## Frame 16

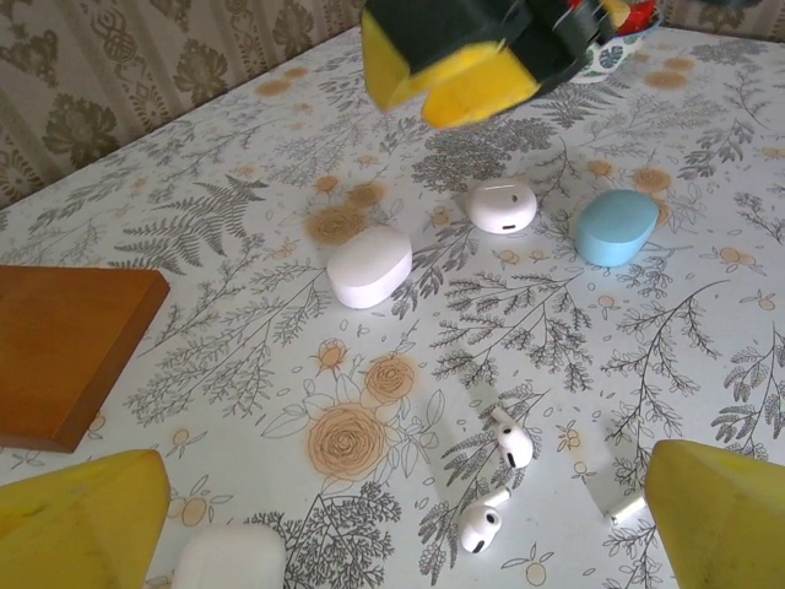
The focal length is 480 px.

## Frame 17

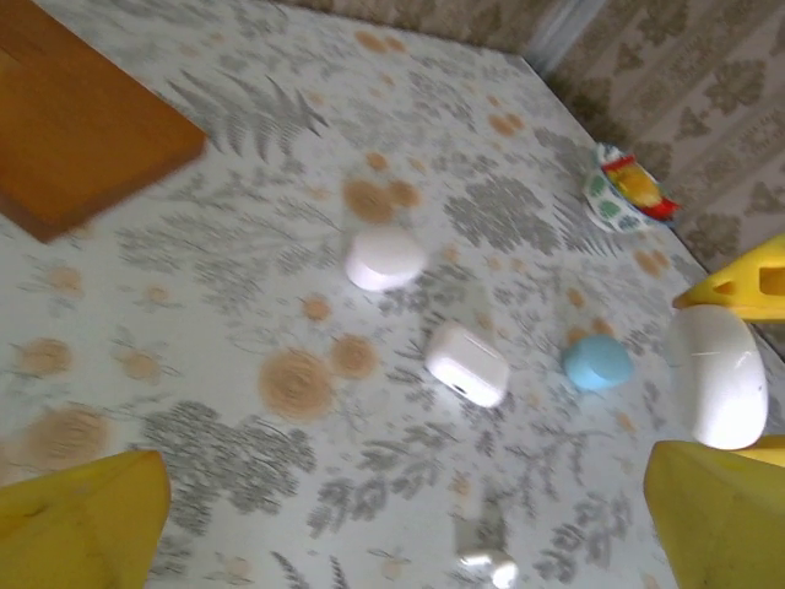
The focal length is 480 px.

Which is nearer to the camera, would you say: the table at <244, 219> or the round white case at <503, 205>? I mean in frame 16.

round white case

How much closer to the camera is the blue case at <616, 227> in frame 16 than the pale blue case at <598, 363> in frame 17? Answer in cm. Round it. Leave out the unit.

7

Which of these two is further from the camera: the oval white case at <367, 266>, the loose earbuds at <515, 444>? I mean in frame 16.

oval white case

